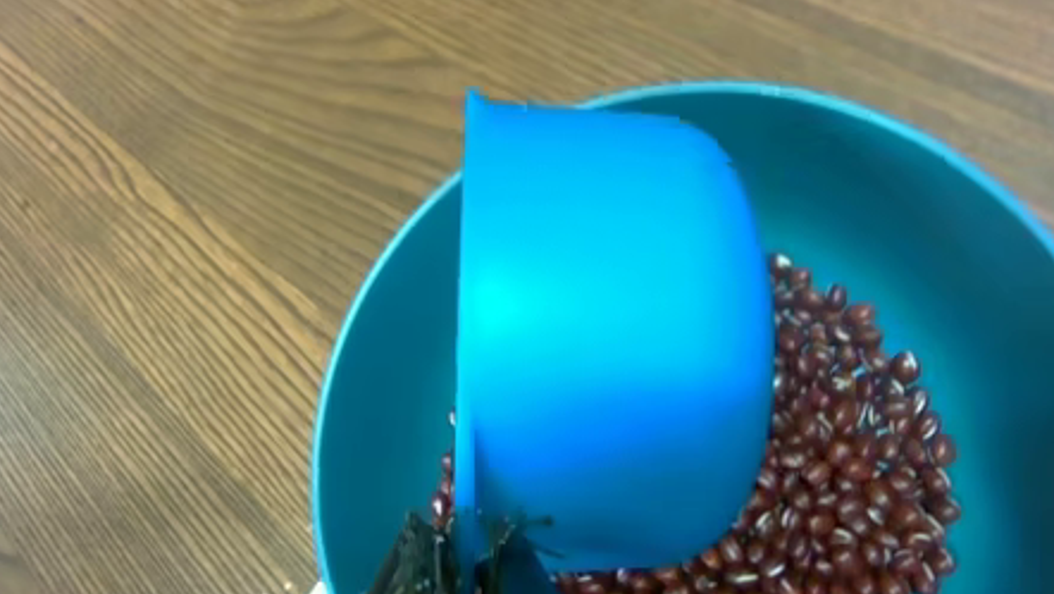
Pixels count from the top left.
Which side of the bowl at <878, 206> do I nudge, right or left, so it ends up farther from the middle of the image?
left

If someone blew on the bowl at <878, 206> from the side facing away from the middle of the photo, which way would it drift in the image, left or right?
left

